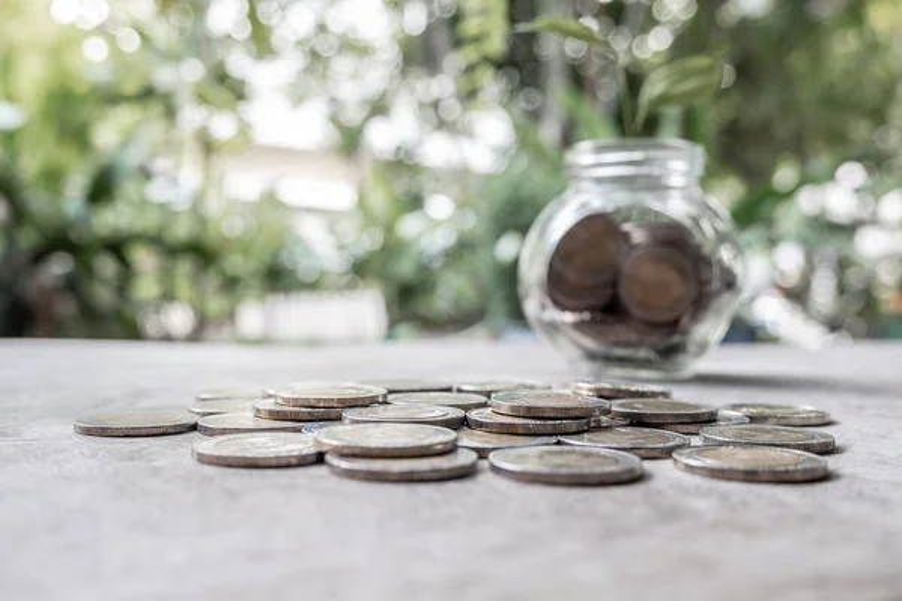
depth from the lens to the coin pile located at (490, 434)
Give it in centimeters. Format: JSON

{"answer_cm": 27.3}

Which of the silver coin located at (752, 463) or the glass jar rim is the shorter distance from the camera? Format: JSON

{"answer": "silver coin"}

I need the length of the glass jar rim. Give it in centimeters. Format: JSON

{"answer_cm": 4.1}

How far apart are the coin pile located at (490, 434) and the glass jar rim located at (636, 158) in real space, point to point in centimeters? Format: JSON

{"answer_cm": 14.1}

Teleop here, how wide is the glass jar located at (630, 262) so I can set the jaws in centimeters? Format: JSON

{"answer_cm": 6.8}

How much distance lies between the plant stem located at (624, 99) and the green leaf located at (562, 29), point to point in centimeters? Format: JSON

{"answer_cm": 5.4}

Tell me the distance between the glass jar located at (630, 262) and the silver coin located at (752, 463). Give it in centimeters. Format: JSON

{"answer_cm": 13.5}

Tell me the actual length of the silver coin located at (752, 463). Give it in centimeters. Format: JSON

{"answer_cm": 2.9}

